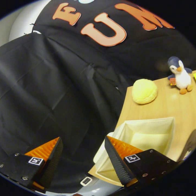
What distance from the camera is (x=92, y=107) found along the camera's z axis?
0.89 meters

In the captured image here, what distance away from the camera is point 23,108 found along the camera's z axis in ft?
1.43

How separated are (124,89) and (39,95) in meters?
0.83

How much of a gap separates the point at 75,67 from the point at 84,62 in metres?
0.11

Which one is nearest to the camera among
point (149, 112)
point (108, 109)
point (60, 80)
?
point (149, 112)

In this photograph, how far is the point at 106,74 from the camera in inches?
34.99

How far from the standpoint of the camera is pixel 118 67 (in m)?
0.82

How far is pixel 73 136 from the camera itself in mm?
622

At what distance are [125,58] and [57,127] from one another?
2.749 ft

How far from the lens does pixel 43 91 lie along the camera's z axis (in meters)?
0.57

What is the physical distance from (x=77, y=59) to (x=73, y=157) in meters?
1.02

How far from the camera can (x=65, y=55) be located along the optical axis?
73.8cm

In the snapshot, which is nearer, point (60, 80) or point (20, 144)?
point (20, 144)

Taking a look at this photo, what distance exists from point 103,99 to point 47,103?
1.796ft

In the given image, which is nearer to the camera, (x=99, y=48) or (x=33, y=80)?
(x=33, y=80)

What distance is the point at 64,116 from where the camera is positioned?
0.62 metres

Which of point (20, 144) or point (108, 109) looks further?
point (108, 109)

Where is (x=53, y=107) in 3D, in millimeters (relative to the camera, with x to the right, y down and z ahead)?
(-318, 79, 587)

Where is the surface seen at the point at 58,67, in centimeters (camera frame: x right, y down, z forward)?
(-33.6, -31.1, 69.0)

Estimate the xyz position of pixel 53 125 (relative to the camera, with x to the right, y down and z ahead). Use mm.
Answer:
(-310, 227, 544)

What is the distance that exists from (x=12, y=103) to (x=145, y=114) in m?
0.84

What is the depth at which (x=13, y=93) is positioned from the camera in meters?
0.41

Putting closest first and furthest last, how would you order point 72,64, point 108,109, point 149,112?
point 149,112, point 72,64, point 108,109
